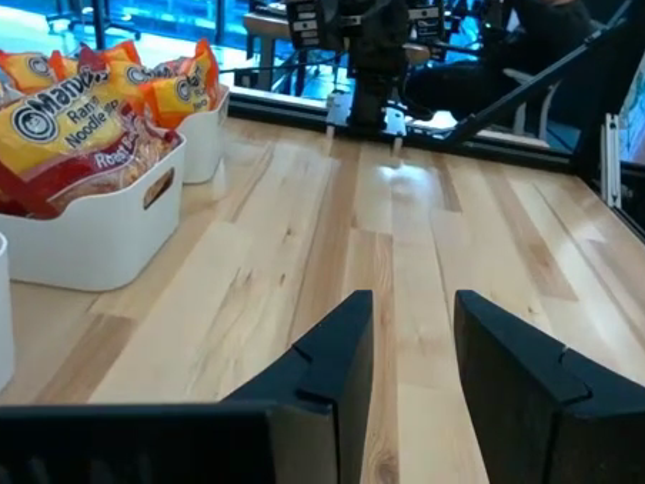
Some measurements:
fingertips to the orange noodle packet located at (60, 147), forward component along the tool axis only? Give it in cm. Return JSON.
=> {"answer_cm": 18.6}
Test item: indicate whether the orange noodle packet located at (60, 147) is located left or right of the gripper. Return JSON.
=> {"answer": "left"}
